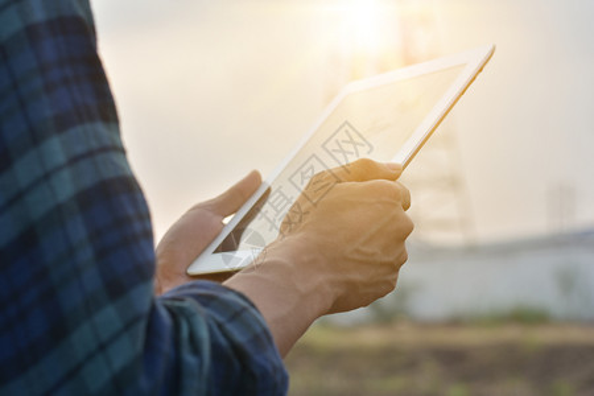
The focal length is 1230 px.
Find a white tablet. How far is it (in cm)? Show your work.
Location: (349, 140)
Edge pixels: (188, 269), (491, 45)
Apparent span = √((491 − 188)² + (269 − 45)²) = 377 px
Real span ≈ 25.0 cm
Depth = focal length × real span / apparent span = 1230 × 25.0 / 377 = 81.6 cm
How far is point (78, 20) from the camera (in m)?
0.554
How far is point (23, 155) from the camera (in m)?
0.537
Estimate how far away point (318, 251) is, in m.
0.640
